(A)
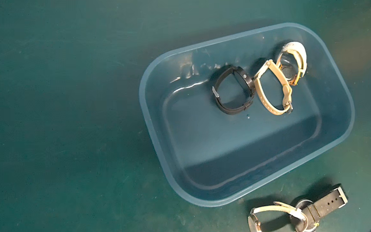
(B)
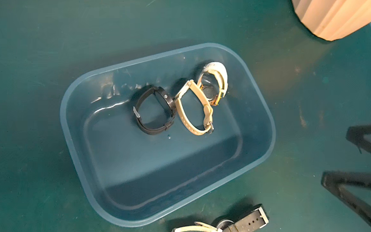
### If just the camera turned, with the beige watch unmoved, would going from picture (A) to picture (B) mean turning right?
yes

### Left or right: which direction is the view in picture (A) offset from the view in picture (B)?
left

